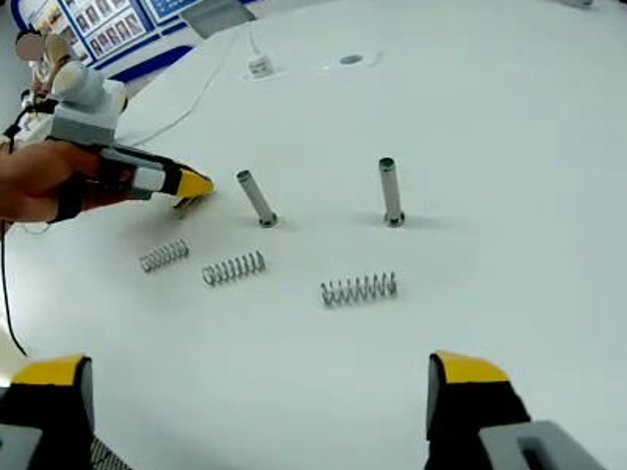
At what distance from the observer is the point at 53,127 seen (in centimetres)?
21.0

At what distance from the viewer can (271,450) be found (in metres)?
0.167

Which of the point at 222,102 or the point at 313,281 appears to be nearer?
the point at 313,281

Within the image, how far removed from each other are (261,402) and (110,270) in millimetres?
240

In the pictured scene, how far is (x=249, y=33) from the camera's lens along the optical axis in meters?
0.878

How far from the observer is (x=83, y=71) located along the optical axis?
7.88 inches

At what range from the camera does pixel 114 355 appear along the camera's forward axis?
239 millimetres

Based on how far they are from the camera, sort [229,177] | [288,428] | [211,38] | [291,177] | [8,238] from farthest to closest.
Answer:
[211,38] → [8,238] → [229,177] → [291,177] → [288,428]

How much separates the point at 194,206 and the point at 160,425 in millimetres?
236

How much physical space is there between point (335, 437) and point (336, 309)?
8.8 cm

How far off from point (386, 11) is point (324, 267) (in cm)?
71.2

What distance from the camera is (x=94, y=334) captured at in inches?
10.23

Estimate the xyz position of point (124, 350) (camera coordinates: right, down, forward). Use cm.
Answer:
(-16.0, 10.6, 24.2)

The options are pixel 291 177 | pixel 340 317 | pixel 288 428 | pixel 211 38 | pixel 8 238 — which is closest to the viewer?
pixel 288 428

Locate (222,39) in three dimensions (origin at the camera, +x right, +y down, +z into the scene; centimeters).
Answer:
(-28.8, -65.9, 93.7)

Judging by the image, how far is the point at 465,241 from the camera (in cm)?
22.6

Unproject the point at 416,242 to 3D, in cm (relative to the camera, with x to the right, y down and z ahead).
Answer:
(7.8, 0.7, 24.0)

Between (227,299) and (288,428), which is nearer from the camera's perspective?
(288,428)

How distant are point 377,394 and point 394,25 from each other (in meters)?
0.662

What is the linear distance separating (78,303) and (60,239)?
0.600 feet

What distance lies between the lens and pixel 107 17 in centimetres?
222.1

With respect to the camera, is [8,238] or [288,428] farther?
[8,238]

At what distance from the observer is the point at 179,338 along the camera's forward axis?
239mm
